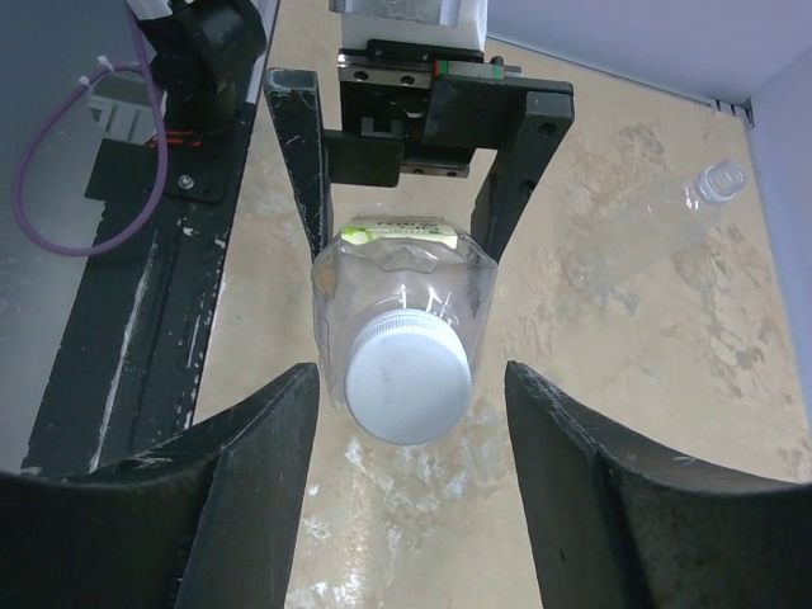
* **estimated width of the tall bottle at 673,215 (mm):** 62
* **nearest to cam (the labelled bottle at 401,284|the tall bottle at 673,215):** labelled bottle
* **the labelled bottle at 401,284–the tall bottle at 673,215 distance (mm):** 357
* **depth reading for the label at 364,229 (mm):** 217
